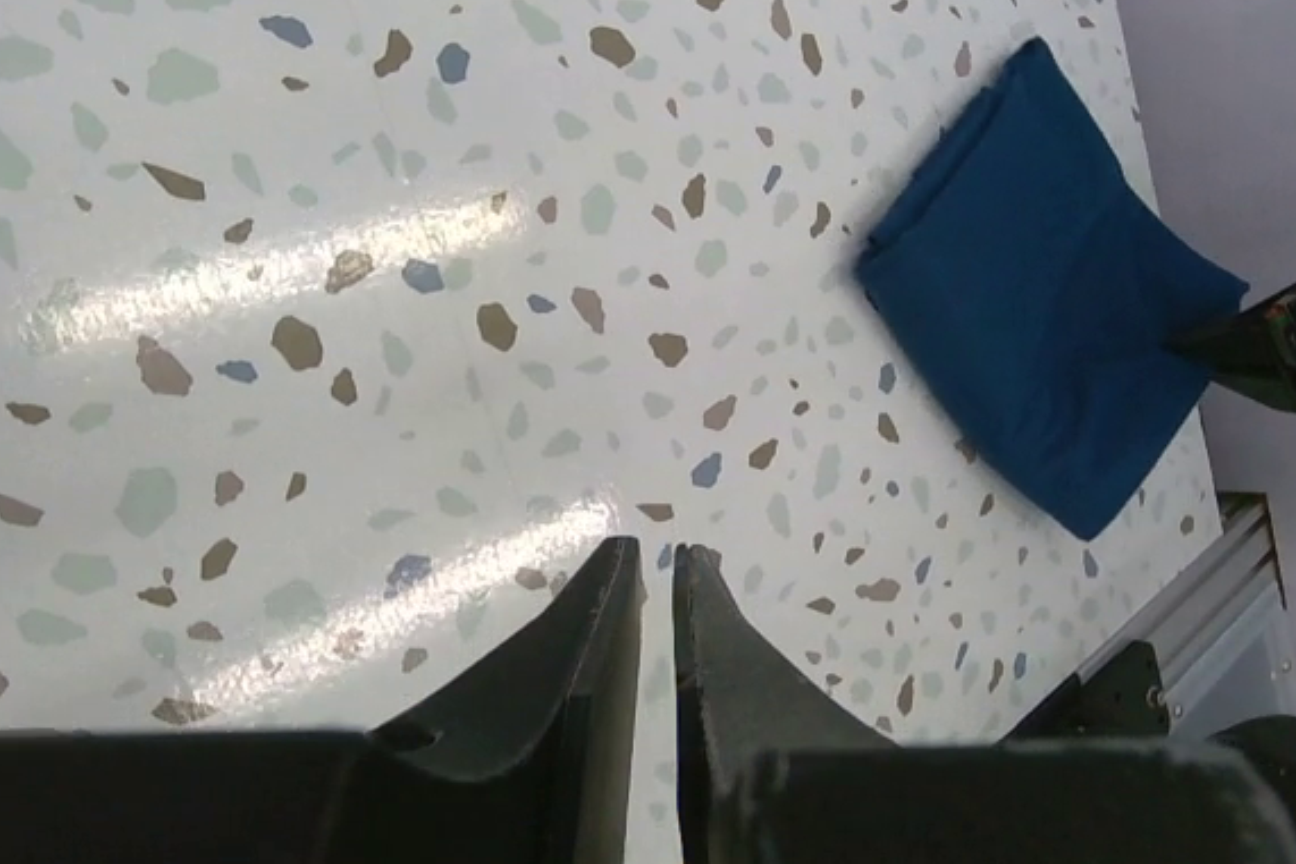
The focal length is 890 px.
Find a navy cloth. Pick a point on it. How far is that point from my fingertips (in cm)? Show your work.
Where the fingertips would meet: pixel (655, 557), depth ≈ 14.8 cm
Navy cloth: pixel (1020, 273), depth ≈ 48.2 cm
Forward = object depth − fingertip depth = 48.2 − 14.8 = 33.4 cm
Right of the fingertips ≈ 18.1 cm
Down from the fingertips ≈ -10.0 cm
Straight-line distance = √(forward² + right² + down²) = √(33.4² + 18.1² + (-10.0)²) = 39.3 cm
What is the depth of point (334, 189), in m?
0.302
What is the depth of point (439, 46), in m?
0.324
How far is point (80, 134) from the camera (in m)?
0.261
